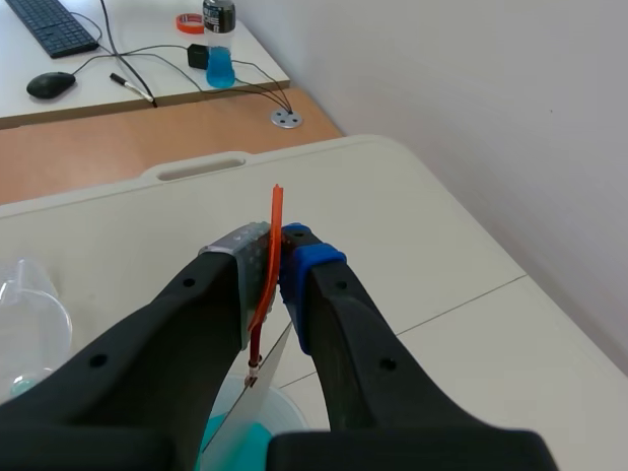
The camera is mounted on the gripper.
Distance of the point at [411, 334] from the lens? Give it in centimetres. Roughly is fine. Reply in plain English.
Close to 36 cm.

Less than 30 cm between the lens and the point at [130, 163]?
No

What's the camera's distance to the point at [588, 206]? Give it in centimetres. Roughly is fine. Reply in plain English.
Maybe 49 cm.

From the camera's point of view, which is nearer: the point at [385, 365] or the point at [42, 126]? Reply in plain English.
The point at [385, 365] is closest.

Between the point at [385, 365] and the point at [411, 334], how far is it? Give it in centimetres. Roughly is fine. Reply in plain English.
Straight line: 30 cm.

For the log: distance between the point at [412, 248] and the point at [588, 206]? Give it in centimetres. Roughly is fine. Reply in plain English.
Approximately 25 cm.

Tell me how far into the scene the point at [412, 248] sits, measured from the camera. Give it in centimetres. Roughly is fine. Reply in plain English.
Roughly 42 cm.

